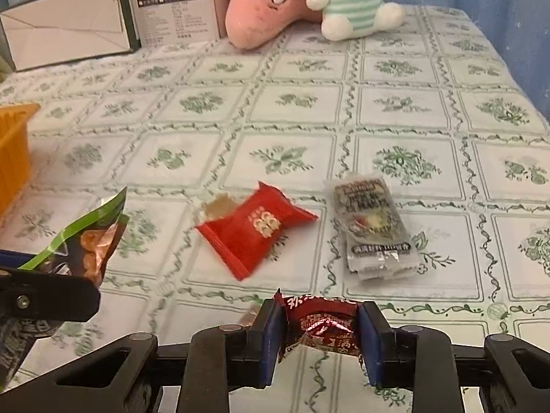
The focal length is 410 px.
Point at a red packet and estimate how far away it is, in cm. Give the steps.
Location: (242, 238)
Edges: (218, 254), (288, 200)
Span in the image = sqrt((288 - 218)^2 + (254 - 200)^2) = 88 px
Real span ≈ 5.8 cm
Depth = focal length * real span / span in the image = 410 * 5.8 / 88 = 27.0 cm
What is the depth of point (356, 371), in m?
0.204
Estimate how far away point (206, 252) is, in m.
0.266
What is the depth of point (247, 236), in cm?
25.4
